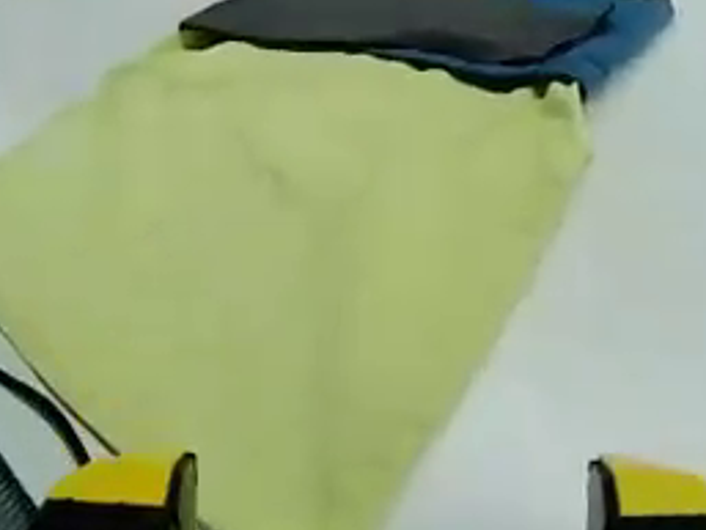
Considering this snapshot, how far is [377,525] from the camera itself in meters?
0.140

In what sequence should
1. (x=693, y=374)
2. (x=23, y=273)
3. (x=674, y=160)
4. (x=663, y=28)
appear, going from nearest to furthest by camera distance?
(x=693, y=374), (x=674, y=160), (x=23, y=273), (x=663, y=28)

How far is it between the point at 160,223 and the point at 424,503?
0.565ft

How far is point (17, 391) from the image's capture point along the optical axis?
195 millimetres

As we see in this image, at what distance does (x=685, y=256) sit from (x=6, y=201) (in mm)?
347

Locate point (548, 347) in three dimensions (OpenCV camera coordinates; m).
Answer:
(0.059, 0.026, 0.168)

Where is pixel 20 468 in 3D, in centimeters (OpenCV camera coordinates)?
(-11.5, 7.4, 17.0)

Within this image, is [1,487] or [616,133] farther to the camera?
[616,133]

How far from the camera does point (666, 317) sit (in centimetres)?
16.4

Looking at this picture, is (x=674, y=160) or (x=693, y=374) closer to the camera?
(x=693, y=374)

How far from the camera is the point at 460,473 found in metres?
0.146

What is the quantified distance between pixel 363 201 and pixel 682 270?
0.413 feet

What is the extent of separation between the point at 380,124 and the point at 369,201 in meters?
0.058

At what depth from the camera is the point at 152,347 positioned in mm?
199

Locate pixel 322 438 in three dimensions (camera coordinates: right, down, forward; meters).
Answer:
(-0.009, 0.050, 0.162)

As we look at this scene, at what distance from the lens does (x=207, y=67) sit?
0.369 metres

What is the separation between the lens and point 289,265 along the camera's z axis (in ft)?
0.711

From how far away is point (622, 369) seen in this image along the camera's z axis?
156 millimetres

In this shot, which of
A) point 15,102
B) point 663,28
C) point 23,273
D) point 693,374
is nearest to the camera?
point 693,374

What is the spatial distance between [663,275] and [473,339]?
6.9cm

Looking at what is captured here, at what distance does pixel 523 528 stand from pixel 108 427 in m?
0.132

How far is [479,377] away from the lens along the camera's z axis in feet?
0.546

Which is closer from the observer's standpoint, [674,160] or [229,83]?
[674,160]
